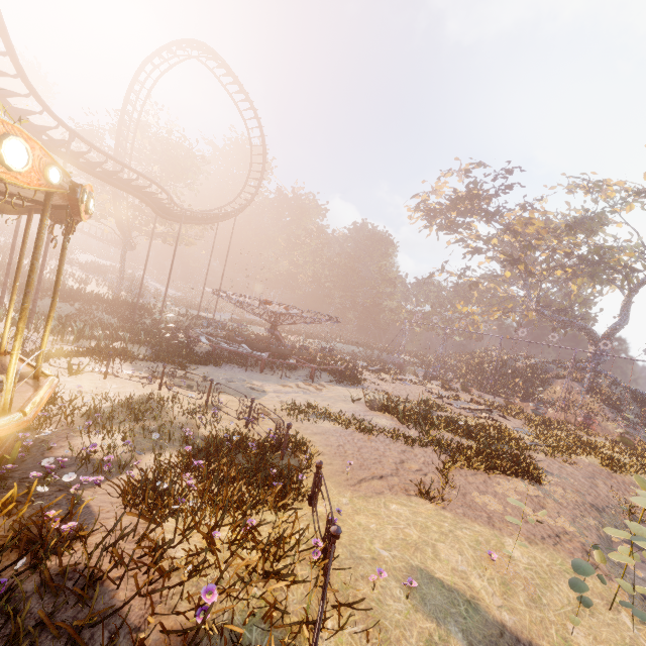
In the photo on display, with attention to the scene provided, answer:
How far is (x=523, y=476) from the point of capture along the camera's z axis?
34.7 ft

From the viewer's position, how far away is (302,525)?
224 inches

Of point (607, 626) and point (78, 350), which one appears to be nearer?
point (607, 626)

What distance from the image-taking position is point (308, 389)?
57.0ft

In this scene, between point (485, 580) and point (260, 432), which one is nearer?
point (485, 580)

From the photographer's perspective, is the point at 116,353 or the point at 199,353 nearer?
the point at 116,353

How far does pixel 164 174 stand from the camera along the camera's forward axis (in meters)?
38.8

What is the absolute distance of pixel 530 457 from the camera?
12.3 metres

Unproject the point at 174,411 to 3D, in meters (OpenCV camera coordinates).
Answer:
(-4.61, 2.74, 10.01)

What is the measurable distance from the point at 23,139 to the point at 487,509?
11.1m

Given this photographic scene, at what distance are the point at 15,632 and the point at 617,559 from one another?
8274 millimetres

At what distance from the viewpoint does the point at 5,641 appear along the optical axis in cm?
269

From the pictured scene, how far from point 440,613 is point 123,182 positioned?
2274 cm

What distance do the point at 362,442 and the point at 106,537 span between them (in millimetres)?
8166

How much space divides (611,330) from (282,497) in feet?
149

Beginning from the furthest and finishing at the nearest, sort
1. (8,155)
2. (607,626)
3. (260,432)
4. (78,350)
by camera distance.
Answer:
(78,350) > (260,432) > (607,626) > (8,155)

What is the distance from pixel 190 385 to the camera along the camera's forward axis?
1318 centimetres

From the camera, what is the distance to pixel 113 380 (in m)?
11.6

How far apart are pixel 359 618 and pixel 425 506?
3.86 m

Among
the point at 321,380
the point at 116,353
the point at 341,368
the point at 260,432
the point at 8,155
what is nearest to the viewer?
the point at 8,155

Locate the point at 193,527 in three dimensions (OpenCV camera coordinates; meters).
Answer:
(-1.71, 2.69, 4.25)

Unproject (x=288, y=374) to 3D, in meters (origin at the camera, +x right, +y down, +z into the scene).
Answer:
(-2.16, 3.22, 20.00)

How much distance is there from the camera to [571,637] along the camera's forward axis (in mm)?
5082
